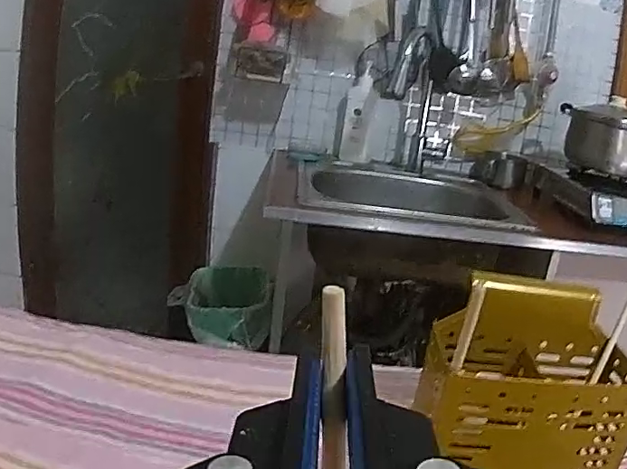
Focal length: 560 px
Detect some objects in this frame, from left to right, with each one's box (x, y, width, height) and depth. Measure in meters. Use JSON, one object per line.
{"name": "green trash bin", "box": [167, 267, 104, 84], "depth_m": 1.539}
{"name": "metal sink", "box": [297, 162, 239, 69], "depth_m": 1.283}
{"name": "silver cooking pot", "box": [470, 152, 59, 38], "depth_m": 1.542}

